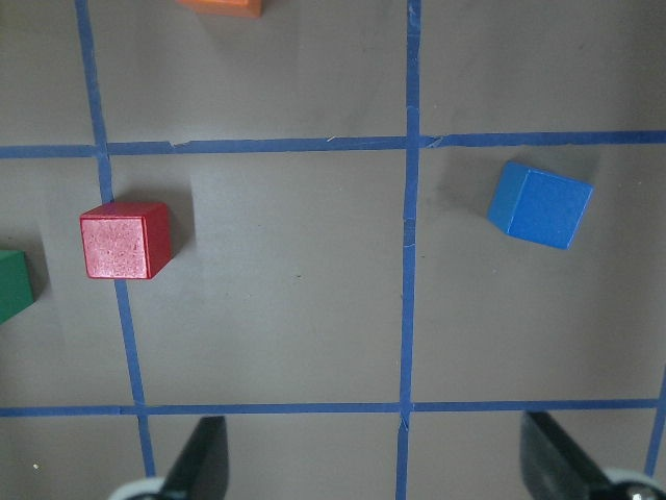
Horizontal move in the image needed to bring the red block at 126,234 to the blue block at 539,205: right.
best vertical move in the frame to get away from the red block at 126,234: down
